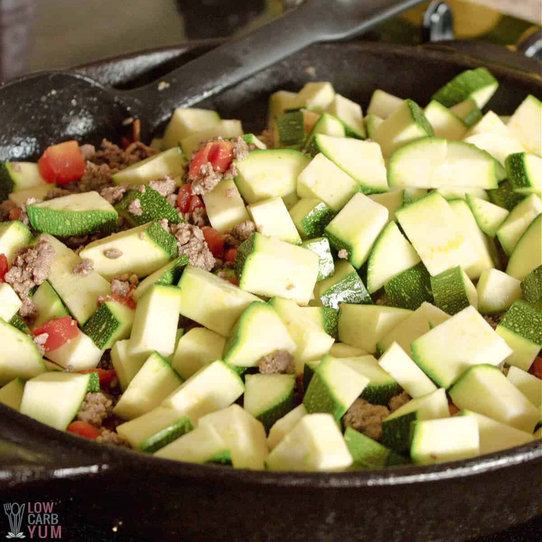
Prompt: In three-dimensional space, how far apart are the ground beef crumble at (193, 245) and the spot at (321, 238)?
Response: approximately 41 millimeters

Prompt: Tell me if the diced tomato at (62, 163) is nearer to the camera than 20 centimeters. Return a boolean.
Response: false

